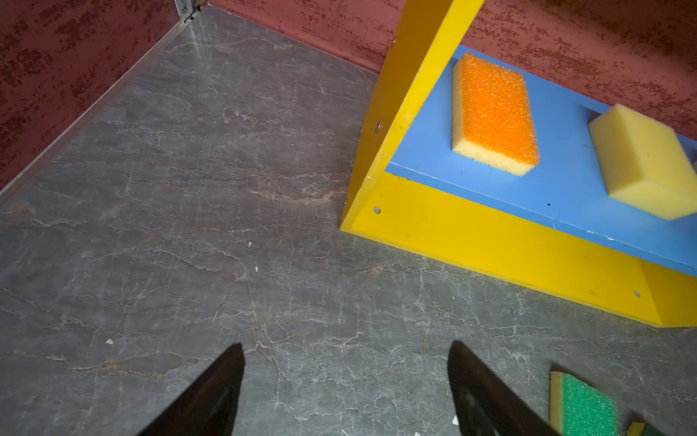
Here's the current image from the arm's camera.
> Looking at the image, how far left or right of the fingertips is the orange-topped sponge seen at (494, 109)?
Right 13.6 cm.
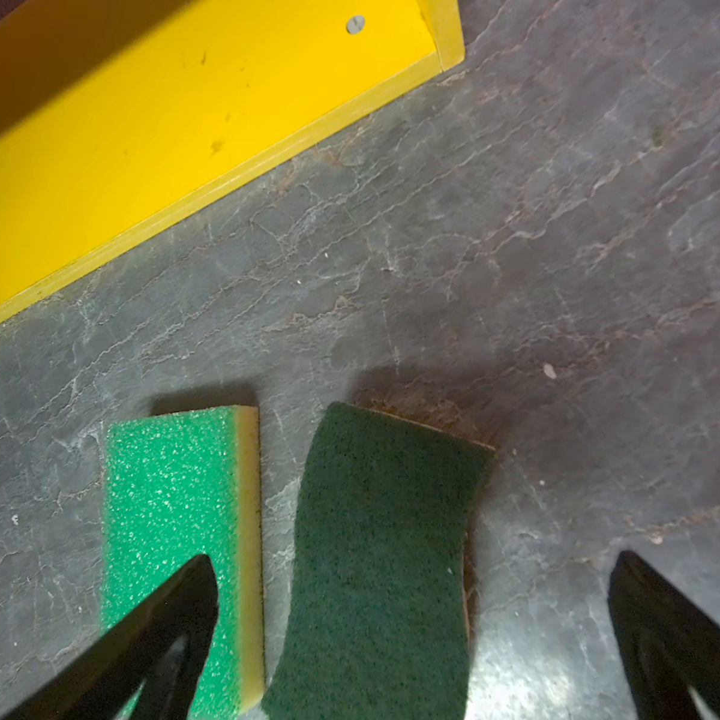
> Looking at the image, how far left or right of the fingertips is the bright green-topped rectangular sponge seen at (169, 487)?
Left 10.1 cm.
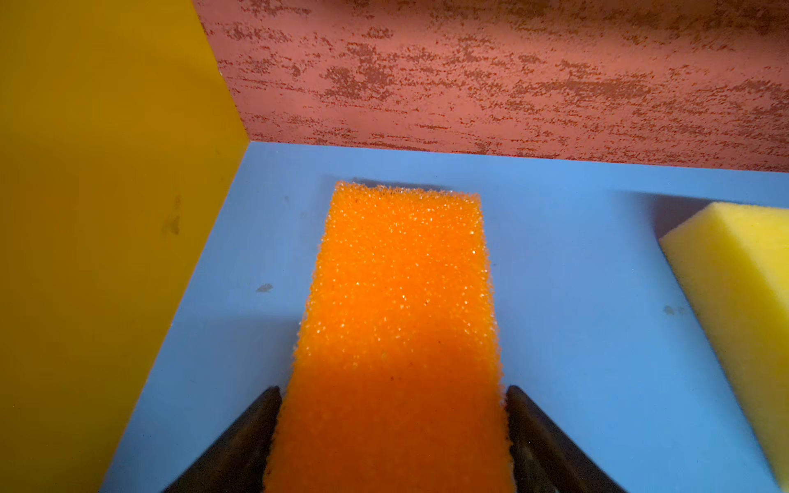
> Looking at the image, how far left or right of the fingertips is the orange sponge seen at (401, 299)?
Right 0.4 cm.
